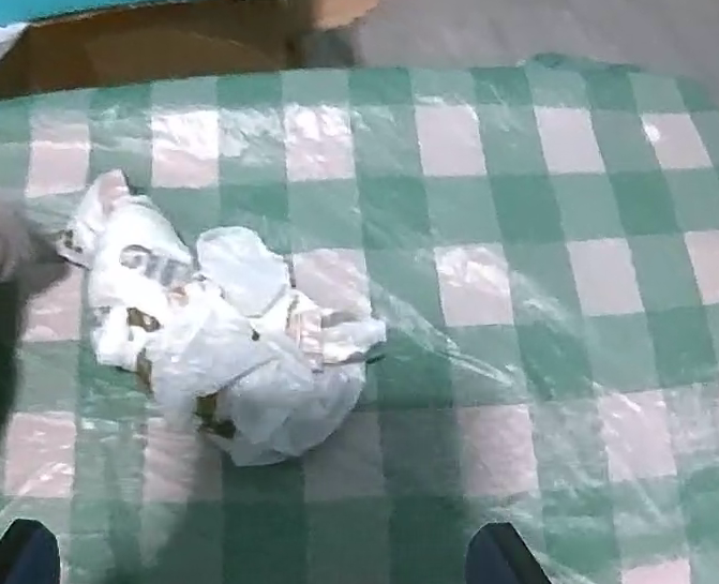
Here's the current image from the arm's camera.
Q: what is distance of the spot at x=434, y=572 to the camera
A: 22.1 centimetres
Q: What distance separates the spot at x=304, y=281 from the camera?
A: 26.9 centimetres
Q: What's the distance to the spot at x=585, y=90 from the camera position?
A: 31.0 centimetres
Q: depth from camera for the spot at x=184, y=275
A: 23.1 centimetres
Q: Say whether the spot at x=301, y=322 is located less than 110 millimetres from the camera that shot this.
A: No
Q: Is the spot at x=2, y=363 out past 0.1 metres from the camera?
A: Yes
